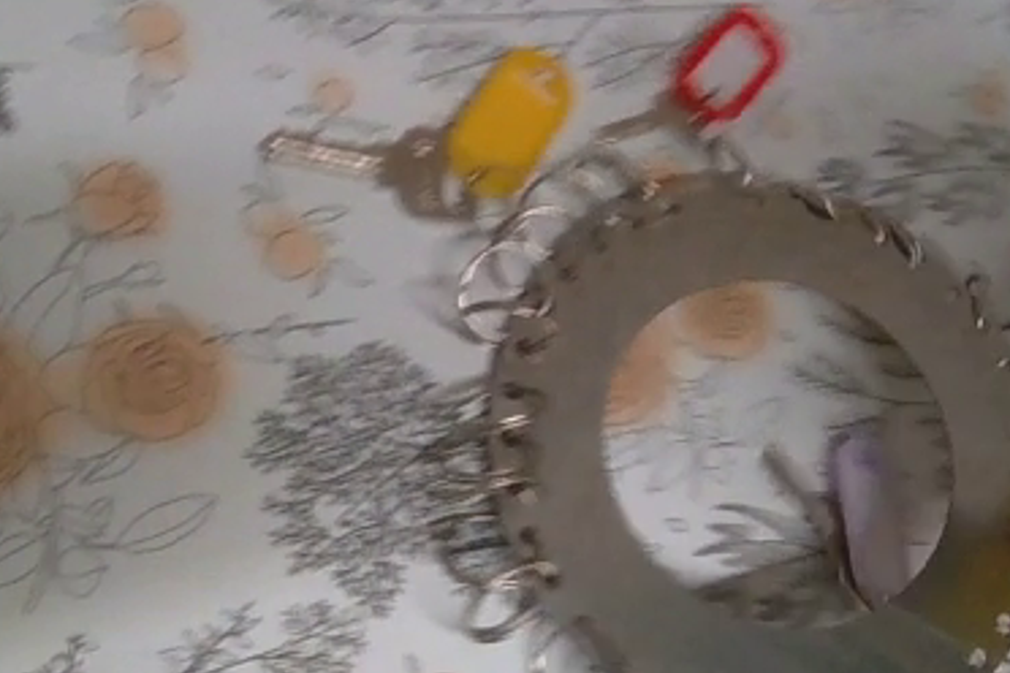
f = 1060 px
Input: After rotating the image 360 degrees, is the red tag at (742, 20) on the right or left of the yellow-tagged key at (509, 123)?
Output: Right.
Input: If this photo were flipped vertically, which side of the yellow-tagged key at (509, 123) would the red tag at (742, 20) appear on, left or right?
Output: Right.
Input: Were the photo printed and hung upside down on a wall, which of the yellow-tagged key at (509, 123) or the red tag at (742, 20) would be seen nearer the floor?
Output: The red tag.
